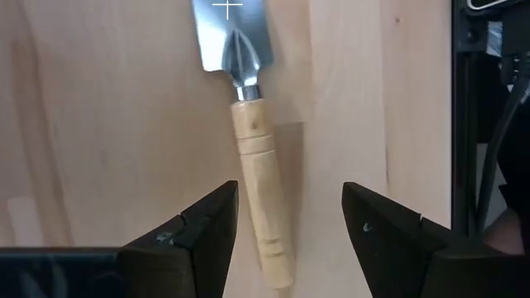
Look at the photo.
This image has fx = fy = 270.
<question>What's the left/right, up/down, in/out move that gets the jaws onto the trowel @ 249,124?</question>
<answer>0.019 m to the left, 0.023 m up, 0.030 m forward.</answer>
